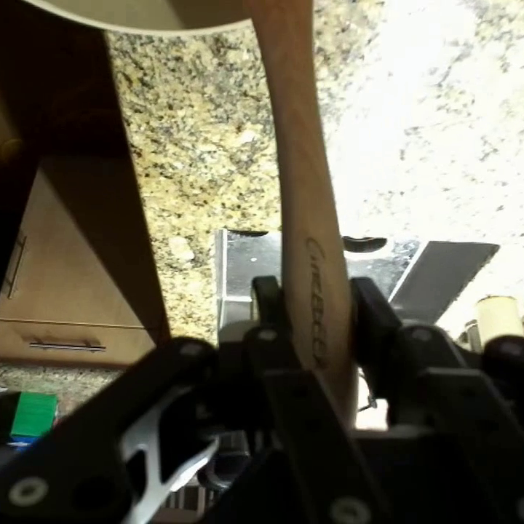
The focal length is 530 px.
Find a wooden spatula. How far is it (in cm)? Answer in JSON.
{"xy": [317, 293], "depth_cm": 15.2}
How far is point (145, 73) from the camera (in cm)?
49.9
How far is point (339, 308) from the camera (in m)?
0.153
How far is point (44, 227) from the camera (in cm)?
164.7
